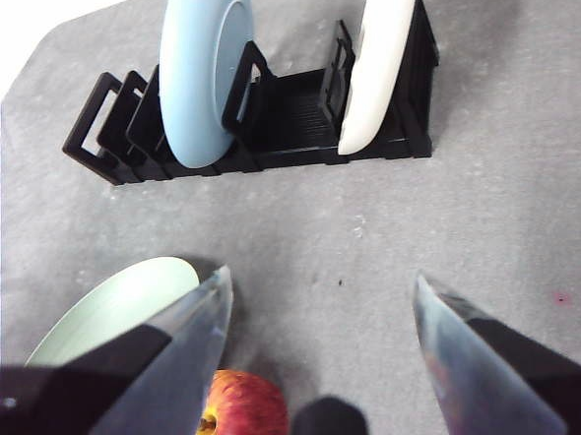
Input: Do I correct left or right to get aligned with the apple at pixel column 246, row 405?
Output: left
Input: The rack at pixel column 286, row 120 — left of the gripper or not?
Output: yes
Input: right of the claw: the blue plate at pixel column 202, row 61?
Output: no
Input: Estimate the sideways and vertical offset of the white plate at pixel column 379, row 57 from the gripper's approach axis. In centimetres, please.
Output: 3.4 to the right, then 5.5 up
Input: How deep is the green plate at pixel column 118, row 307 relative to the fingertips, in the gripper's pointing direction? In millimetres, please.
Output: 256
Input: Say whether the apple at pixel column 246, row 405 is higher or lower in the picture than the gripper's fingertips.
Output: lower
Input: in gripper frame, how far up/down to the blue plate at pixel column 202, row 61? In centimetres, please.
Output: 4.7 up
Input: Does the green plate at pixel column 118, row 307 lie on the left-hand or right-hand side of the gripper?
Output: left
